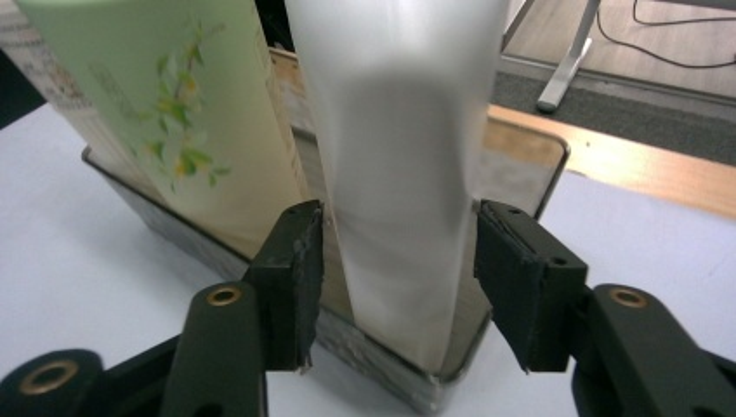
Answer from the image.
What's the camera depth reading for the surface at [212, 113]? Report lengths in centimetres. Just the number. 15.1
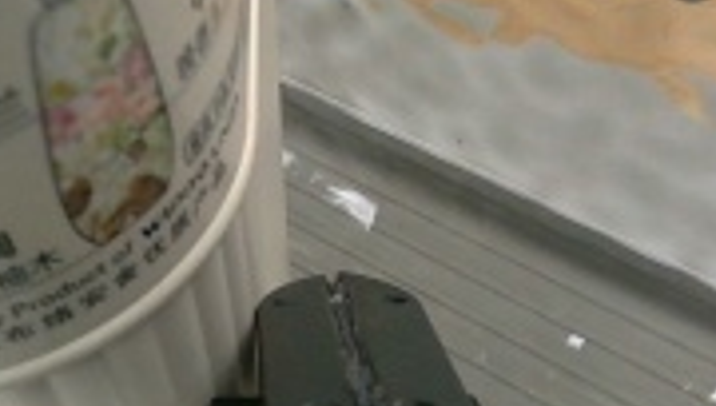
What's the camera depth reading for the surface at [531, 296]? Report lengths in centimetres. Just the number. 20.9
